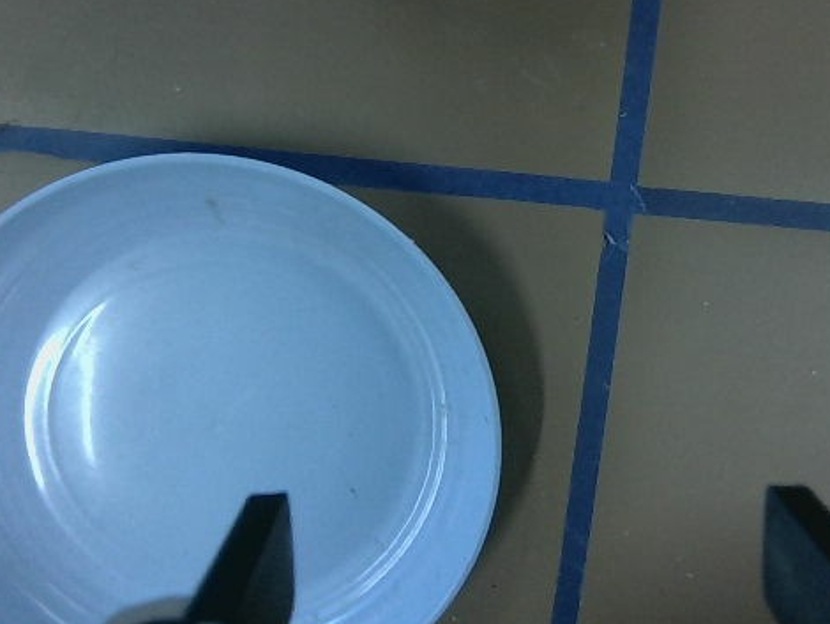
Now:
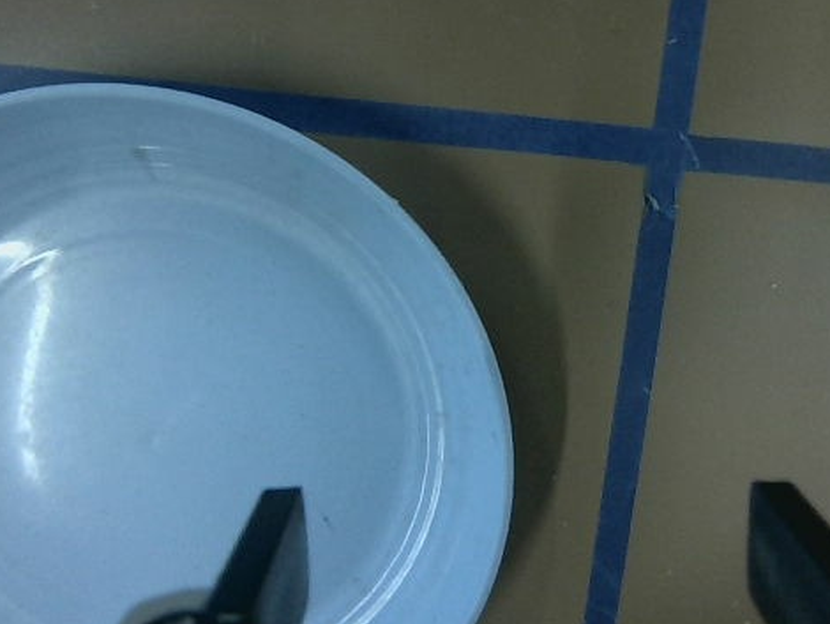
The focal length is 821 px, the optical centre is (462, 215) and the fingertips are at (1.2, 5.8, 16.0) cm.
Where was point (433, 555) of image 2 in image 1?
[438, 518]
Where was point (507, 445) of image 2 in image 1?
[496, 429]
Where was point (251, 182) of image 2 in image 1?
[299, 225]
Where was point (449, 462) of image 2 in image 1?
[451, 443]
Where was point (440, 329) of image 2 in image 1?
[444, 338]
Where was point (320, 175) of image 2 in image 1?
[352, 220]
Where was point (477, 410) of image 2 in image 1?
[473, 402]
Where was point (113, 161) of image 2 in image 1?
[191, 209]
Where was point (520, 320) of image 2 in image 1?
[506, 331]
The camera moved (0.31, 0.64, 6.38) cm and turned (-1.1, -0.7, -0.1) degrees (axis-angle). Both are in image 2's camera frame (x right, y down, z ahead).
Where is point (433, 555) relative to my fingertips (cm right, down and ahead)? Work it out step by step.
Match in image 1: (438, 518)
Lens distortion: small
Without the rotation = (438, 518) rotated by (1.1, 0.7, 0.1) degrees = (448, 500)
Parallax in y = 500 - 555 = -55 px
Pixels from centre = 500 - 215 = 285 px
Depth = (focal length × move down - pixels from centre × move ahead) / parallax = (821 × 0.64 - 285 × 6.38) / (-55) = (525.44 - 1818.3) / (-55) = -1292.86 / (-55) = 23.5 cm
Right of the camera = (x - centre x) × depth / focal length = (433 - 462) × 23.5 / 821 = -0.8 cm
Down from the camera = (y - centre y) × depth / focal length = (555 - 215) × 23.5 / 821 = 9.7 cm
Offset = (right, down, depth) - fingertips = (-0.8, 9.7, 23.5) - (1.2, 5.8, 16.0) = (-2.0, 3.9, 7.5) cm
Between the fingers? no
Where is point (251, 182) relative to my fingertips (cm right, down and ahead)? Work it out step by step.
Match in image 1: (299, 225)
Lens distortion: small
Without the rotation = (299, 225) rotated by (1.1, 0.7, 0.1) degrees = (309, 209)
Parallax in x = 309 - 251 = 58 px
Pixels from centre = 309 - 462 = -153 px
Depth = (focal length × move right - pixels from centre × move ahead) / parallax = (821 × 0.31 - (-153) × 6.38) / 58 = (254.51 - (-976.14)) / 58 = 1230.65 / 58 = 21.2 cm
Right of the camera = (x - centre x) × depth / focal length = (251 - 462) × 21.2 / 821 = -5.4 cm
Down from the camera = (y - centre y) × depth / focal length = (182 - 215) × 21.2 / 821 = -0.9 cm
Offset = (right, down, depth) - fingertips = (-5.4, -0.9, 21.2) - (1.2, 5.8, 16.0) = (-6.6, -6.7, 5.2) cm
Between the fingers? no
